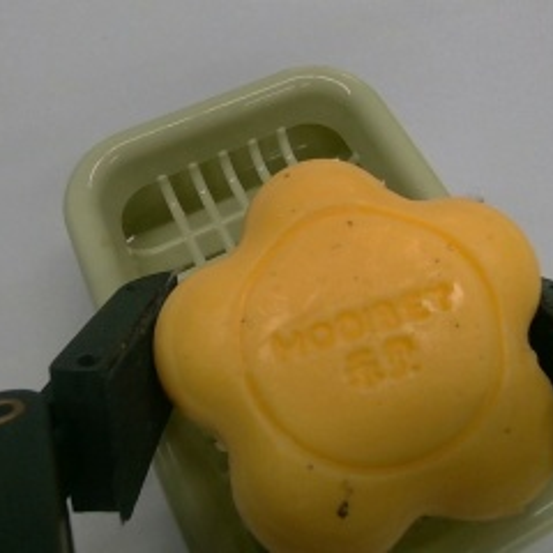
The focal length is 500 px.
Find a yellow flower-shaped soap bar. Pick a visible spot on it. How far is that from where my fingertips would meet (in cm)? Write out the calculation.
Where the fingertips would meet: pixel (328, 310), depth ~ 11.4 cm
Yellow flower-shaped soap bar: pixel (349, 360), depth ~ 6.7 cm
Forward = object depth - fingertip depth = 6.7 - 11.4 = -4.7 cm
Right of the fingertips ~ -0.1 cm
Down from the fingertips ~ 0.4 cm
Distance = sqrt(forward**2 + right**2 + down**2) = sqrt((-4.7)**2 + (-0.1)**2 + 0.4**2) = 4.7 cm
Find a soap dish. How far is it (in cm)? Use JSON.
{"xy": [164, 183], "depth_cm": 13.3}
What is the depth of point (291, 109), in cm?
13.5
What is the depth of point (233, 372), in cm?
6.8
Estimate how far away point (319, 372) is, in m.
0.067
